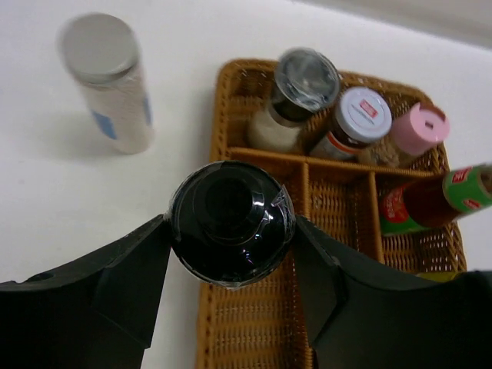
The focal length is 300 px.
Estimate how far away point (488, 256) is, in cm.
41.6
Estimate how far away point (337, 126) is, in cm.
32.4
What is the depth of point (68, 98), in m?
0.365
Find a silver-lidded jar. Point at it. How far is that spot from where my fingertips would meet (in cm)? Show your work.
Where the fingertips would meet: pixel (230, 222), depth: about 14.9 cm
Silver-lidded jar: pixel (98, 44), depth: about 22.7 cm
Ahead = object depth - fingertip depth = 22.7 - 14.9 = 7.8 cm
Right of the fingertips: about -10.4 cm
Down from the fingertips: about -12.7 cm
Straight-line distance = sqrt(ahead^2 + right^2 + down^2) = sqrt(7.8^2 + (-10.4)^2 + (-12.7)^2) = 18.2 cm
